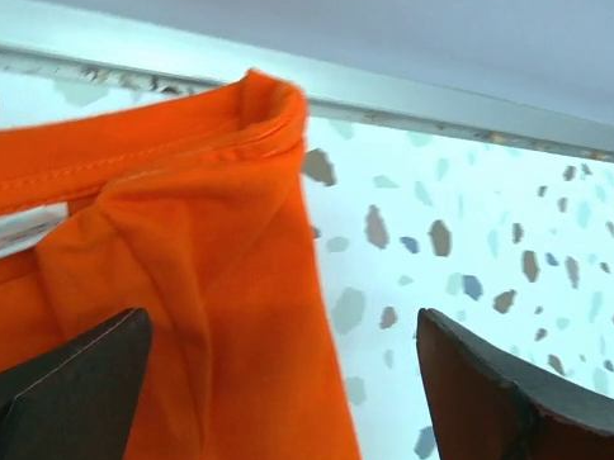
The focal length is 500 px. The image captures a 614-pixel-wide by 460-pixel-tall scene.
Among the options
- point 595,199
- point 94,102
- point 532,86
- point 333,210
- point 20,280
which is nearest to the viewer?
point 20,280

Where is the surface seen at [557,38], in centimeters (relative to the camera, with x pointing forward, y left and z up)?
(31.1, -15.9, 12.1)

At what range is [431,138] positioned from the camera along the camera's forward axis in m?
0.255

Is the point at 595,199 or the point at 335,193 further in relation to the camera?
the point at 595,199

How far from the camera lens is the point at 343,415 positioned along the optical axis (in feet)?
0.625

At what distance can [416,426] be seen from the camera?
0.754 ft

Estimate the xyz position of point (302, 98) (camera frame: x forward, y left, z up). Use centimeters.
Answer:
(18.4, 0.2, 4.9)

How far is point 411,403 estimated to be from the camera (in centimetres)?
23.0

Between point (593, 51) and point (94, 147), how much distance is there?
0.326m

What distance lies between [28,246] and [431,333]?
120 mm

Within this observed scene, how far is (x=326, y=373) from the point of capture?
0.188m

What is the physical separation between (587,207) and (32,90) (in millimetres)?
316

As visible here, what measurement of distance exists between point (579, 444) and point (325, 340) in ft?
0.439

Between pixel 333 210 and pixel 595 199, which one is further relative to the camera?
pixel 595 199

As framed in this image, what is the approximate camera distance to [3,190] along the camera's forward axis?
0.148m

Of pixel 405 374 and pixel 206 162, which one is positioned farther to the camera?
pixel 405 374

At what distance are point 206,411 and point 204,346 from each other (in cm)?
2.2

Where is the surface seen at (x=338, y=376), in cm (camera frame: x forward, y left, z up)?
(19.4, -1.2, -5.8)

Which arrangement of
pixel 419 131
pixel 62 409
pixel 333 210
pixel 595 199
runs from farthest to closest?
pixel 595 199 > pixel 419 131 > pixel 333 210 > pixel 62 409

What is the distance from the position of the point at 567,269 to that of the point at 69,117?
28.1 cm

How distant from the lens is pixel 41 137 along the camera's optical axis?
160mm

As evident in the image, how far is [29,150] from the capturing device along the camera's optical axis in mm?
157

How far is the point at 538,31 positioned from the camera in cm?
30.3
